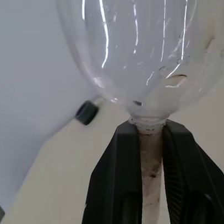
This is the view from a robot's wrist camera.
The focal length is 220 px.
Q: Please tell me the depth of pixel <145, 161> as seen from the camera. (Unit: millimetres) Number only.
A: 87
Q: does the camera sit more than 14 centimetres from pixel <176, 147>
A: no
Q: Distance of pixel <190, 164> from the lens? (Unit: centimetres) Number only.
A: 6.5
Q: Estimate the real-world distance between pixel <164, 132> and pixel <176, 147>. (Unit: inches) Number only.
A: 0.4
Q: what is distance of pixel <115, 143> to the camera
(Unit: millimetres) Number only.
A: 73
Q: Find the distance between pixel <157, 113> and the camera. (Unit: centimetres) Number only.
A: 7.9
